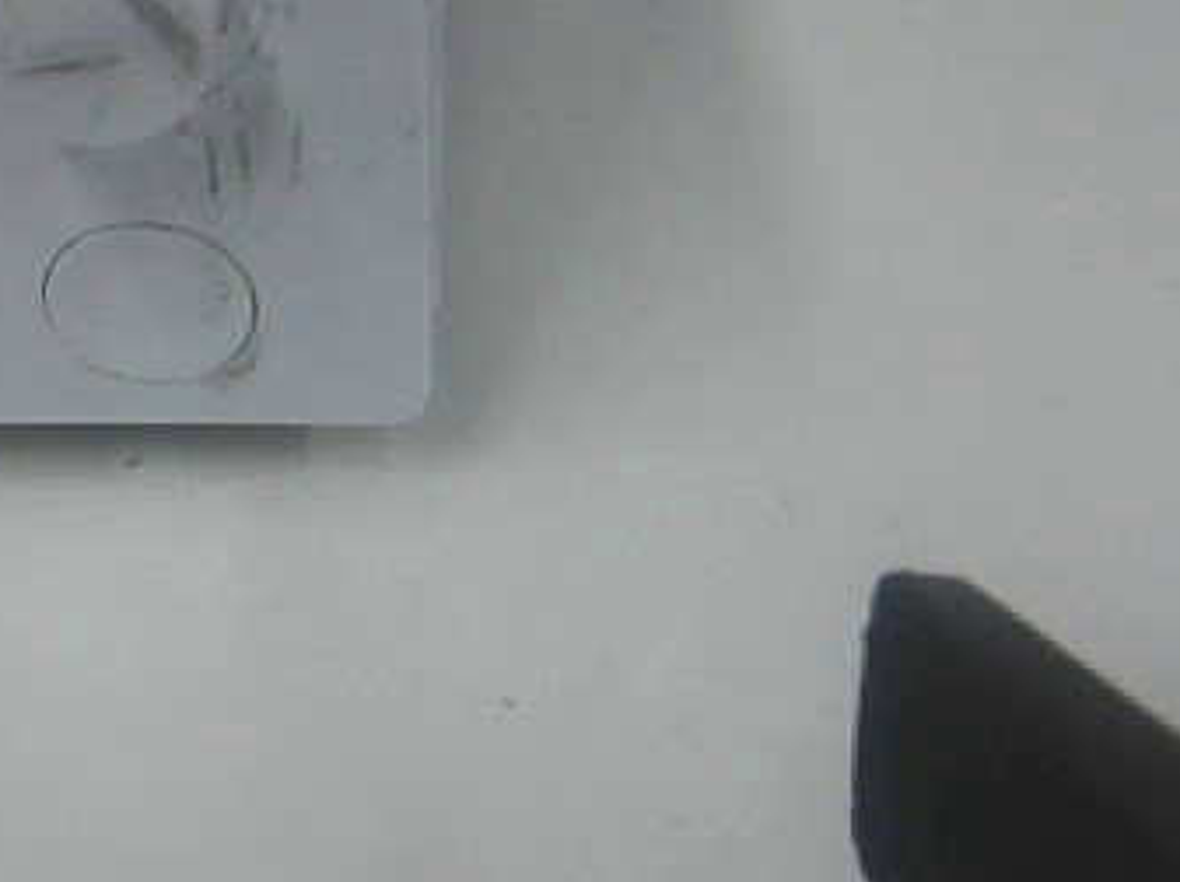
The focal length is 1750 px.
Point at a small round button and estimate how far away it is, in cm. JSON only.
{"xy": [152, 306], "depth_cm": 29.3}
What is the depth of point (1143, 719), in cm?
9.4
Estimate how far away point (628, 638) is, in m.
0.29
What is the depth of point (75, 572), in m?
0.31
